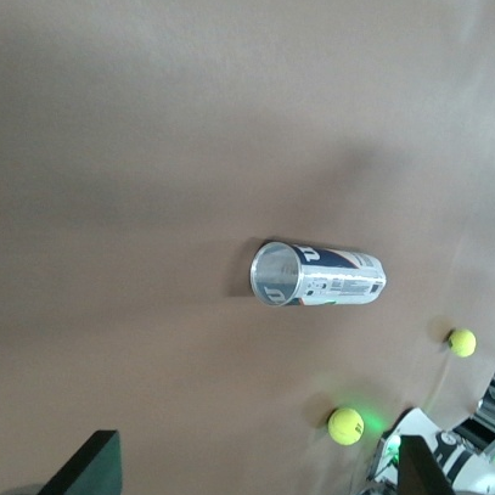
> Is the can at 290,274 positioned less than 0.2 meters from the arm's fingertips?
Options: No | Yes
No
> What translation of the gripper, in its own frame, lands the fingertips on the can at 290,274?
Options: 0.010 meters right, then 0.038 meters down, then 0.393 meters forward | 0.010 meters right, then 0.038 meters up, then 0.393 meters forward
0.010 meters right, then 0.038 meters up, then 0.393 meters forward
